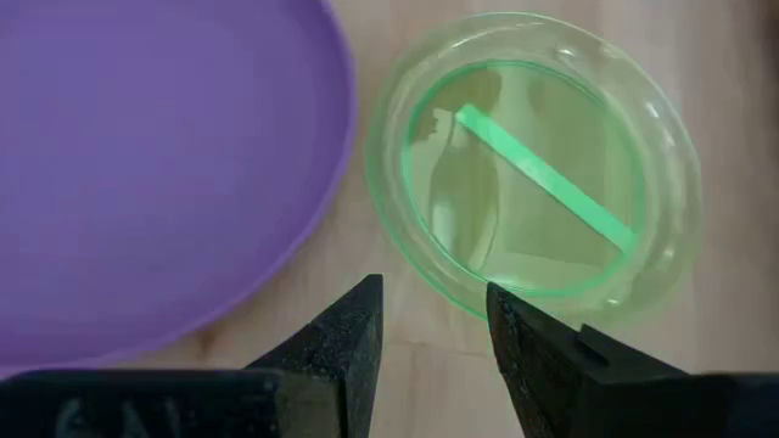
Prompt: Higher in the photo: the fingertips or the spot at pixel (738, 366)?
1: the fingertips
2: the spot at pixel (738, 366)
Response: 1

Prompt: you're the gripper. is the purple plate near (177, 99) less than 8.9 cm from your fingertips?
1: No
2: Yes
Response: 1

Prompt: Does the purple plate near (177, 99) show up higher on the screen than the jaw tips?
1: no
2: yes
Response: 2

